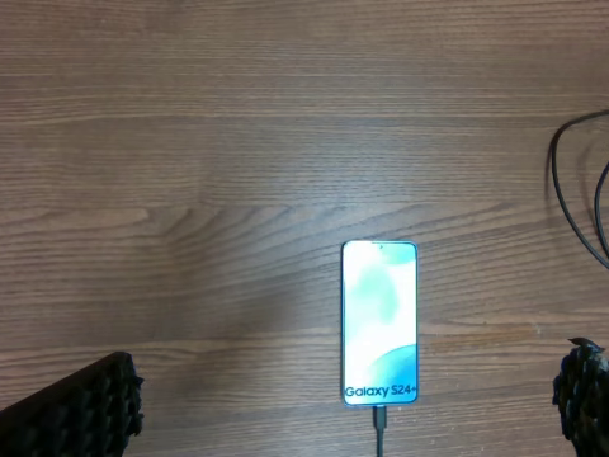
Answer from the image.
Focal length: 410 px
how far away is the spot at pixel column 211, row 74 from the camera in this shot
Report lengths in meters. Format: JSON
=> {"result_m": 0.413}
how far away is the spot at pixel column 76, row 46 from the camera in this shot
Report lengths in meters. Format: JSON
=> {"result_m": 0.405}
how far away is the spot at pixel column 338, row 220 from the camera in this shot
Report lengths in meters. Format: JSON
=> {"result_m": 0.412}
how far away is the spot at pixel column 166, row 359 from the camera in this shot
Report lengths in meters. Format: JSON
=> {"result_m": 0.388}
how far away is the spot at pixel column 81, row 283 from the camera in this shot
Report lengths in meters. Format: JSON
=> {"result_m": 0.388}
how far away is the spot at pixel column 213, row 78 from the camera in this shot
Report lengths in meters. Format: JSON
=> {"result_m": 0.413}
